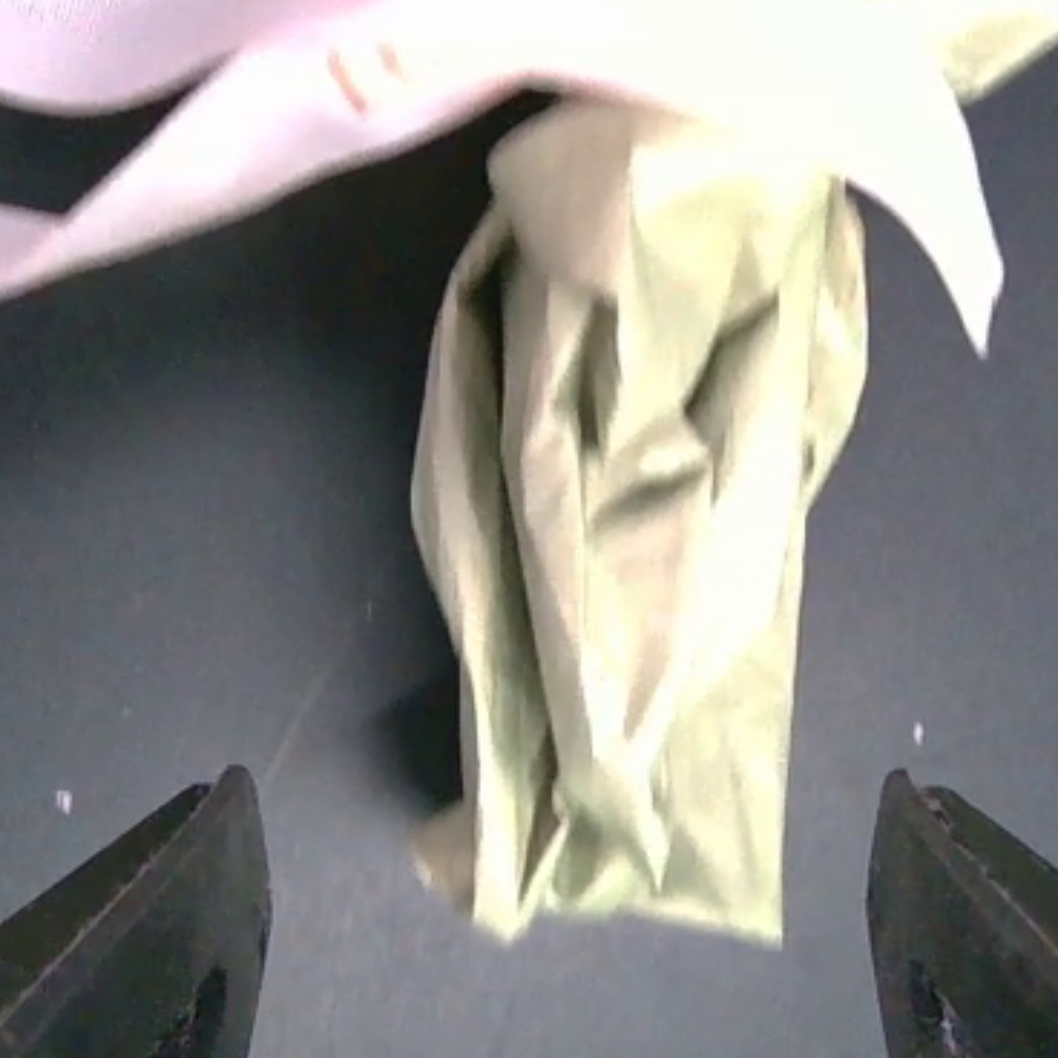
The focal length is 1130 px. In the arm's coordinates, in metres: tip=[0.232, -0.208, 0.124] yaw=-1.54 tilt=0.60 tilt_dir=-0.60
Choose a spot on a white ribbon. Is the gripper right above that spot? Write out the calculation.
White ribbon: pixel (337, 56)
Going straight down, the gripper lands at: (334, 653)
Gap right in the image ≈ -0.008 m
Gap up in the image ≈ 0.090 m
Image right, in the arm's axes = (cos(yaw), sin(yaw)) = (cos(-1.54), sin(-1.54)) = (0.031, -1.000)
Image up, in the arm's axes = (-sin(yaw), cos(yaw)) = (1.000, 0.031)
Move = gap right * image right + gap up * image up = -0.008 * (0.031, -1.000) + 0.090 * (1.000, 0.031) = (0.090, 0.011) m
Goal = tip + move = (0.232, -0.208) + (0.090, 0.011) = (0.322, -0.197) m
Distance to move = sqrt(0.090^2 + 0.011^2) = 0.091 m
Lined up (within 0.02 m)? 0.091 >= 0.02, so no
